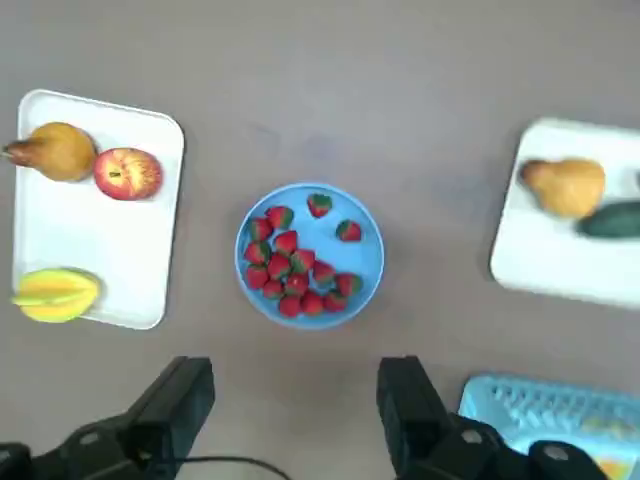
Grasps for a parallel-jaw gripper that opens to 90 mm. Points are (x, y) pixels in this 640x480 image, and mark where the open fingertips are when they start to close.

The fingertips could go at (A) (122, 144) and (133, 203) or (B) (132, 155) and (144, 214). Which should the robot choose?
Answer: A

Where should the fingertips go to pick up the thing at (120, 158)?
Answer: [[126, 139], [135, 207]]

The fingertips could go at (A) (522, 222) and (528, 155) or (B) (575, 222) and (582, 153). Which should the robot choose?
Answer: B

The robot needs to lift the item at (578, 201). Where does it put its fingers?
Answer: [[557, 223], [569, 152]]

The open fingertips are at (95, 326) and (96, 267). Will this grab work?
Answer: No

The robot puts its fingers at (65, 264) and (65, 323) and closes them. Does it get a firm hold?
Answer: Yes

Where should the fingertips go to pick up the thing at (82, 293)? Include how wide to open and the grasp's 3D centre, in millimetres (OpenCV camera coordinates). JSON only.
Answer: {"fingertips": [[60, 324], [63, 263]], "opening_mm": 90, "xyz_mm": [-361, 69, 529]}

